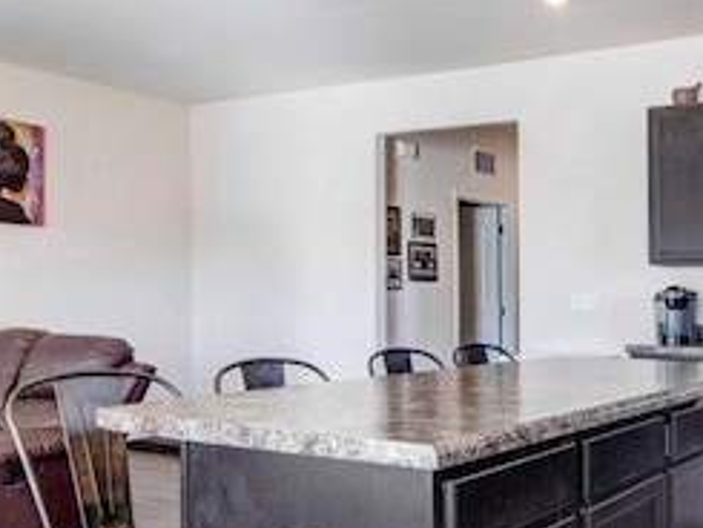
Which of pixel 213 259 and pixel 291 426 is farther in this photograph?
pixel 213 259

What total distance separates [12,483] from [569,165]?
3593mm

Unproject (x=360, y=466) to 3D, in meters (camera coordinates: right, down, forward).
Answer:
(0.02, 0.36, 1.61)

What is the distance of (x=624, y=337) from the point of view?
5.41 metres

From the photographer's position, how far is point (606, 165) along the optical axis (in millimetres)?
5502

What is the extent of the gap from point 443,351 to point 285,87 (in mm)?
2455

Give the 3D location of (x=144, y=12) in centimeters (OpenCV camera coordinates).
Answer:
(-110, -139, 539)

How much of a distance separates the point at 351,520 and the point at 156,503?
3834 millimetres

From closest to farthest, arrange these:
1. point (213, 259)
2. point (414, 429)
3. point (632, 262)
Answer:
point (414, 429) → point (632, 262) → point (213, 259)

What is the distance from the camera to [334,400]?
2197 mm

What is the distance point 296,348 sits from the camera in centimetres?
722

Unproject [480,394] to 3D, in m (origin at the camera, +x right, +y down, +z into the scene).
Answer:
(0.34, 0.34, 2.30)

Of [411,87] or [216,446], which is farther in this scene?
[411,87]

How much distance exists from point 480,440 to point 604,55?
4531 millimetres

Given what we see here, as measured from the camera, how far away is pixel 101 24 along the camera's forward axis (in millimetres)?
5679

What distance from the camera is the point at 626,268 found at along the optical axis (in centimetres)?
538

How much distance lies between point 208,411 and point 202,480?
5.8 inches

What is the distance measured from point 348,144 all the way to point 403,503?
5.55m

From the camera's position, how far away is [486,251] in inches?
333

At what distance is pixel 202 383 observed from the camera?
309 inches

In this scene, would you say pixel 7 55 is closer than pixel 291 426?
No

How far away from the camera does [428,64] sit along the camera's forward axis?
6.21m

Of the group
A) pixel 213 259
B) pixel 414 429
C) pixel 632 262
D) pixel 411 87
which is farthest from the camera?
pixel 213 259
